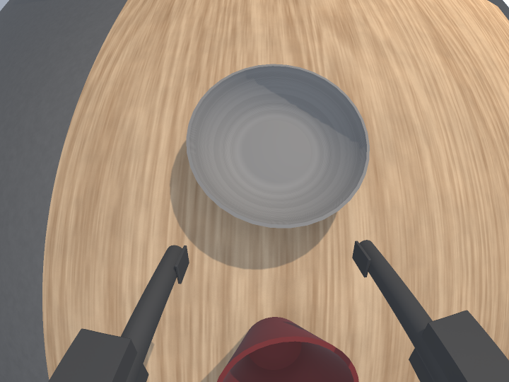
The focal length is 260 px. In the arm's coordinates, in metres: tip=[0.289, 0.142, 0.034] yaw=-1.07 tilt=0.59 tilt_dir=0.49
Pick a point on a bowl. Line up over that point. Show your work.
Bowl: pixel (278, 146)
Where the gripper would land: (265, 257)
Offset right in the image ≈ 0.017 m
Offset up in the image ≈ 0.116 m
Image right, in the arm's axes = (cos(yaw), sin(yaw)) = (cos(-1.07), sin(-1.07)) = (0.480, -0.877)
Image up, in the arm's axes = (-sin(yaw), cos(yaw)) = (0.877, 0.480)
Move = offset right × image right + offset up × image up = 0.017 × (0.480, -0.877) + 0.116 × (0.877, 0.480) = (0.110, 0.041) m
Goal = tip + move = (0.289, 0.142) + (0.110, 0.041) = (0.399, 0.183) m
Distance to move = √(0.110² + 0.041²) = 0.117 m
Lined up already (within 0.02 m)? 0.117 ≥ 0.02, so no
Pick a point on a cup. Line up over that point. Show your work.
Cup: pixel (286, 356)
Where the gripper would land: (265, 257)
Offset right in the image ≈ 0.018 m
Offset up in the image ≈ -0.100 m
Image right, in the arm's axes = (cos(yaw), sin(yaw)) = (cos(-1.07), sin(-1.07)) = (0.480, -0.877)
Image up, in the arm's axes = (-sin(yaw), cos(yaw)) = (0.877, 0.480)
Move = offset right × image right + offset up × image up = 0.018 × (0.480, -0.877) + (-0.100) × (0.877, 0.480) = (-0.079, -0.064) m
Goal = tip + move = (0.289, 0.142) + (-0.079, -0.064) = (0.210, 0.078) m
Distance to move = √((-0.079)² + (-0.064)²) = 0.102 m
Lined up already (within 0.02 m)? 0.102 ≥ 0.02, so no
